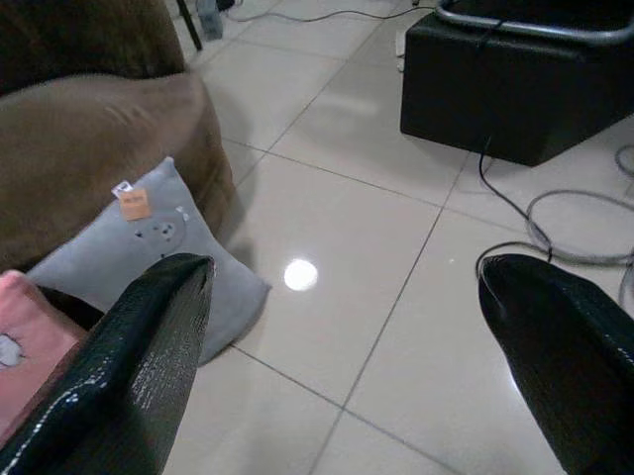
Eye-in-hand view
Can you tell how far the grey pillow at (149, 243) is from the camera? No need to be exact. Not visible? Then just say "NOT_FOUND". Answer: Approximately 66 cm.
Tell me the distance from the camera to the pink pillow. No need to be exact. Not visible? Then just say "NOT_FOUND". Answer: It's about 64 cm away.
Give the 3D distance separating the spot at pixel (547, 29) and the spot at pixel (15, 260). No need to be exact. Answer: 112 cm
